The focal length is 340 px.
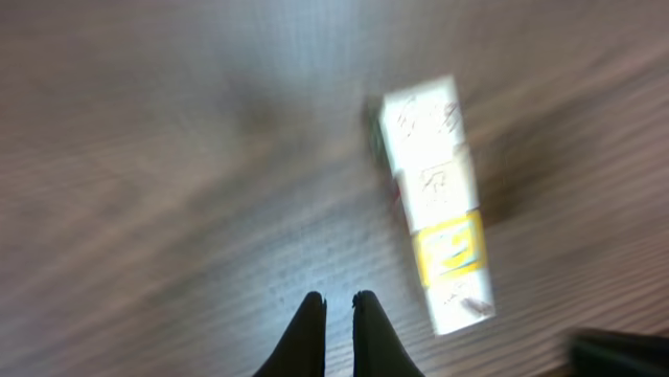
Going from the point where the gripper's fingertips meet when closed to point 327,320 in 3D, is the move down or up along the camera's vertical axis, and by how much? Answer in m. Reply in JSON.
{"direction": "down", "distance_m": 0.045}

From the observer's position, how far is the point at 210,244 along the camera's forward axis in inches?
7.23

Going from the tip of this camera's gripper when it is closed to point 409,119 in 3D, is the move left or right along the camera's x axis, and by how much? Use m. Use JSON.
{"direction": "right", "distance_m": 0.034}

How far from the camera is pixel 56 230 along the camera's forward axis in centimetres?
17.1

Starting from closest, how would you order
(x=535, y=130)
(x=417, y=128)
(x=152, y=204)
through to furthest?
(x=417, y=128) < (x=152, y=204) < (x=535, y=130)

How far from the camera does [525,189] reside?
0.202 metres

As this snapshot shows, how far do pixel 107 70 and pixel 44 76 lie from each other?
0.091 ft

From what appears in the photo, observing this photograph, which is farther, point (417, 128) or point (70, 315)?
point (70, 315)

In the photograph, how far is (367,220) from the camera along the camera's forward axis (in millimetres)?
193

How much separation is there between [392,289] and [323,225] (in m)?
0.059

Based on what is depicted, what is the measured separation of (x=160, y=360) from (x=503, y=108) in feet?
0.795

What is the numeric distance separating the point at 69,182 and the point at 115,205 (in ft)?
0.077

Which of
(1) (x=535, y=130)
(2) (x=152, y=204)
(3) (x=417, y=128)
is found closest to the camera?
(3) (x=417, y=128)

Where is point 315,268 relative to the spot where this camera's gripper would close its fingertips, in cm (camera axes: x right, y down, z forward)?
(-1.1, 1.1, 9.9)

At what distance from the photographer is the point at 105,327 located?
185mm

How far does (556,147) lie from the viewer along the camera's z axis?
19.9 cm

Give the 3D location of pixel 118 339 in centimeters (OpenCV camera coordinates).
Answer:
(-12.1, 8.4, 18.8)

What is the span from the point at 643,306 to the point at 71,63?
14.72 inches

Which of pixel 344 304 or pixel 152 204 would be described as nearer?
pixel 152 204

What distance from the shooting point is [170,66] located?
0.161m

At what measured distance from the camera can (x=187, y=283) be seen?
0.612ft

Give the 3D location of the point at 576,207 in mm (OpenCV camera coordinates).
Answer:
(150, 11, 210)

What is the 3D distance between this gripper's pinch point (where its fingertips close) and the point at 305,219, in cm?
9.5

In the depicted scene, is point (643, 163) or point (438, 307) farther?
point (643, 163)

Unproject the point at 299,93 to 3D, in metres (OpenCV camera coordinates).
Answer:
(-0.018, -0.049, 0.172)

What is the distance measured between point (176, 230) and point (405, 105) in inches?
5.23

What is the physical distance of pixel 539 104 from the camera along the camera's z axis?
19.2 centimetres
